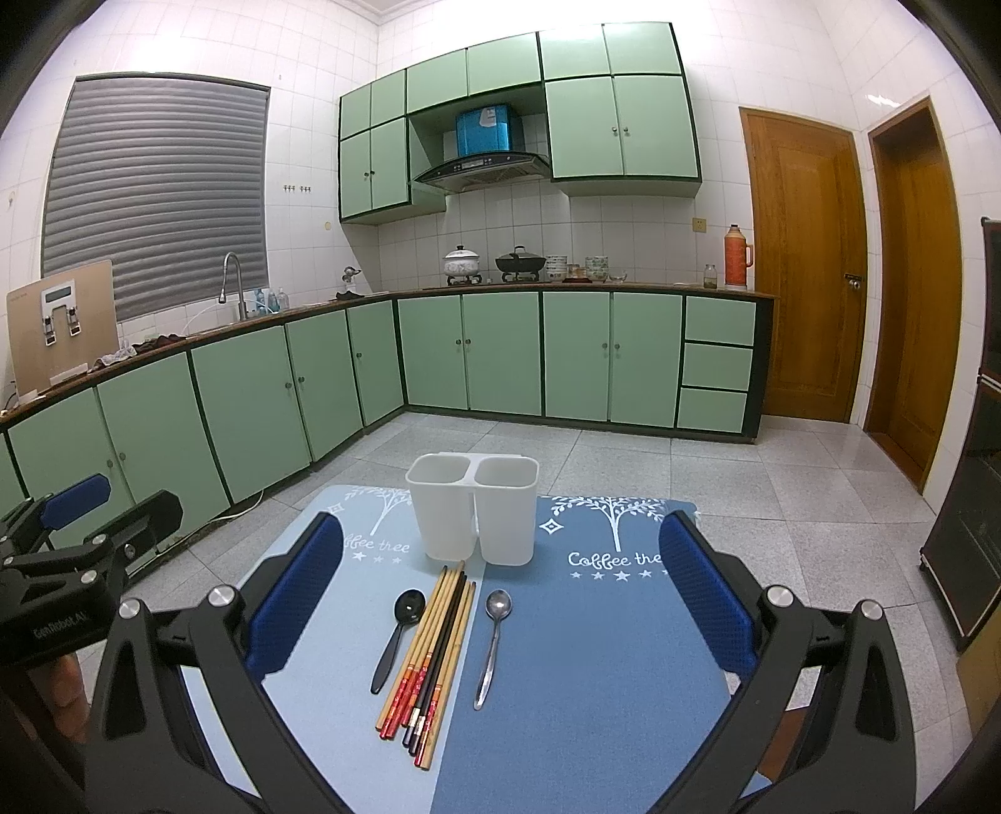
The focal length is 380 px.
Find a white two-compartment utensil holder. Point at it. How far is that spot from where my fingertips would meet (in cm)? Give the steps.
Where the fingertips would meet: pixel (505, 515), depth ≈ 12.9 cm
White two-compartment utensil holder: pixel (460, 493), depth ≈ 42.0 cm
Forward = object depth - fingertip depth = 42.0 - 12.9 = 29.1 cm
Right of the fingertips ≈ -4.7 cm
Down from the fingertips ≈ 5.7 cm
Total distance = √(forward² + right² + down²) = √(29.1² + (-4.7)² + 5.7²) = 30.0 cm
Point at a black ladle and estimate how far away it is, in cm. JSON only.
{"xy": [408, 608], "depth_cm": 37.1}
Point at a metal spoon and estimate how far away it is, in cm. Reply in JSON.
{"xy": [498, 603], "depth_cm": 38.7}
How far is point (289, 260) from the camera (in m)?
2.034
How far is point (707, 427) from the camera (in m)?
1.806
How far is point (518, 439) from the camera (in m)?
2.022
